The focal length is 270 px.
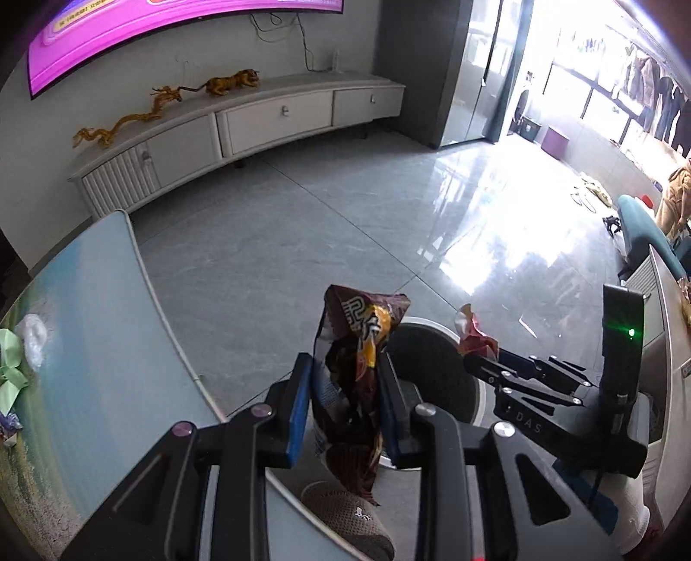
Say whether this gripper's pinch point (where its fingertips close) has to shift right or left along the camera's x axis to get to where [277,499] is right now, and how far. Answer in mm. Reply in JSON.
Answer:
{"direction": "left", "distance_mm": 40}

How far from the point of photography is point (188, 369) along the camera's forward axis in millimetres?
165

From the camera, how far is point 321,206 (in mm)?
1006

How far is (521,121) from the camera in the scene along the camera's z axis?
7.295 feet

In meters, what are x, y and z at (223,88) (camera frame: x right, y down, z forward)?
(-0.514, -0.874, 0.811)

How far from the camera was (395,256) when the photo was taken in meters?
0.883

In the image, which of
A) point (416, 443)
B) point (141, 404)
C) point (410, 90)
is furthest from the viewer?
point (410, 90)

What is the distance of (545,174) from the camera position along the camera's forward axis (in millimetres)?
1707

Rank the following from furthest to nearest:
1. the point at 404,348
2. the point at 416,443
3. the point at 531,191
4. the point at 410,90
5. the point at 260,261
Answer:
the point at 531,191 > the point at 410,90 > the point at 260,261 > the point at 404,348 > the point at 416,443

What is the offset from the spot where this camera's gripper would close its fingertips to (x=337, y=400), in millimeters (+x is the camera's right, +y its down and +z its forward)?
(-2, 9, -31)

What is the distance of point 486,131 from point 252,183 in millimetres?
1960

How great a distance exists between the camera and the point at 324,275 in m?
0.810

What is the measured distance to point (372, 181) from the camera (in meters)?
1.155

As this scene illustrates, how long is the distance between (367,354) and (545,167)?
2962 mm

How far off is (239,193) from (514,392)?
1.164 meters

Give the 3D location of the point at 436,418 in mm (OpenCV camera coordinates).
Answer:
(29, 39, 71)

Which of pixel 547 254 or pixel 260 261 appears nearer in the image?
pixel 260 261

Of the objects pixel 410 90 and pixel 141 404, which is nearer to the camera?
pixel 141 404

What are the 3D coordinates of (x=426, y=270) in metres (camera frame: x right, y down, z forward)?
(0.287, -0.069, 0.862)

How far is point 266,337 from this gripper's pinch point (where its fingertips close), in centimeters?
58.5

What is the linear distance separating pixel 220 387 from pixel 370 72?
6.525 feet

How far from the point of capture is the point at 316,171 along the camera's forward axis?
1165 mm

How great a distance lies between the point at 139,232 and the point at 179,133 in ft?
1.475

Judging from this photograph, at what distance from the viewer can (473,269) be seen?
0.891 m

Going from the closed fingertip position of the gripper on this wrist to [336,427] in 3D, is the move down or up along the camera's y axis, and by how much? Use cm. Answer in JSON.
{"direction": "down", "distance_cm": 1.9}

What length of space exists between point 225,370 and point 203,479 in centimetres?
62.5
